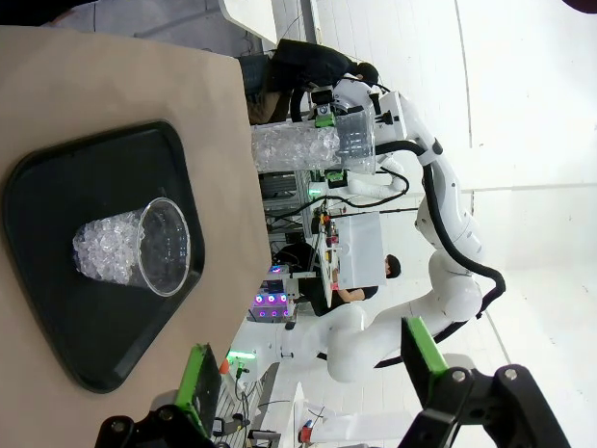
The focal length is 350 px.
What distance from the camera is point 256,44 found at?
11.086ft

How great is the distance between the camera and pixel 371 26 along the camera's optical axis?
3.266 m

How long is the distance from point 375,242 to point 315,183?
0.661m

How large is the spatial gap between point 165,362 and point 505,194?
155.41 inches

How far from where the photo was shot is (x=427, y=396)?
0.101 meters

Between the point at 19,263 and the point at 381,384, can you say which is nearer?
the point at 19,263

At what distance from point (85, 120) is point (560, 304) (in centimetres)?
408.4

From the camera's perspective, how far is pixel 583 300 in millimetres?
2804

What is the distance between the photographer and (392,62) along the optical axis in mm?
3349

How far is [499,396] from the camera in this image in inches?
3.40

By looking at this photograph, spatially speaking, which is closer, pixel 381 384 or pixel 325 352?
pixel 325 352

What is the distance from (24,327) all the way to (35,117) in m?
0.197

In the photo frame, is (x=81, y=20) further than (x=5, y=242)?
Yes

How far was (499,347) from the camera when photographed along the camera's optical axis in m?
2.699

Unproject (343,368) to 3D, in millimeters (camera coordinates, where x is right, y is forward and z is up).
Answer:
(111, 802, -356)

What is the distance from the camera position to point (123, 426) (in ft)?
0.273

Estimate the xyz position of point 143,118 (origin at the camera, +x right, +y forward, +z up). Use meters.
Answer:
(-0.217, 0.442, 0.150)
